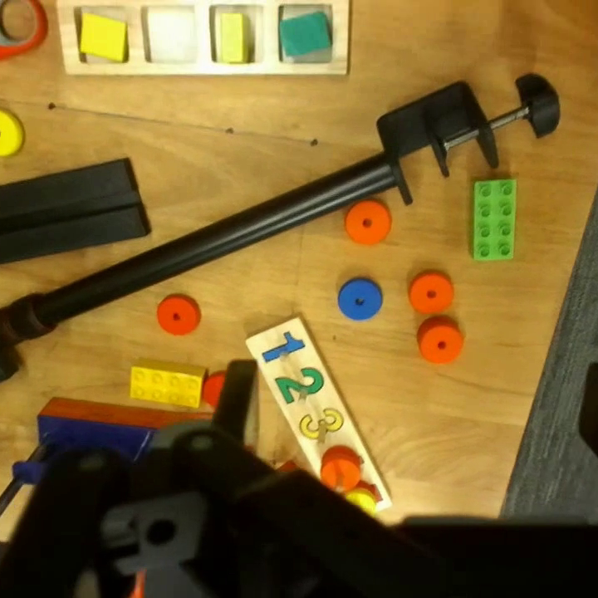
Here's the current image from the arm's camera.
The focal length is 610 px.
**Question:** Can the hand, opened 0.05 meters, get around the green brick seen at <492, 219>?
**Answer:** Yes.

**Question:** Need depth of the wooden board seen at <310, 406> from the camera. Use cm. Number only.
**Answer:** 56.0

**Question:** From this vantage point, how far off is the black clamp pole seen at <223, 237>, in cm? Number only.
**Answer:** 47.7

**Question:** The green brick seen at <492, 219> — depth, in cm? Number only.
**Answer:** 47.9

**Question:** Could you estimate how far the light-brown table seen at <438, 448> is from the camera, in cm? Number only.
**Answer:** 57.9

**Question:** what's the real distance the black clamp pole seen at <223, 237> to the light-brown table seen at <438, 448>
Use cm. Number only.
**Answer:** 28.7

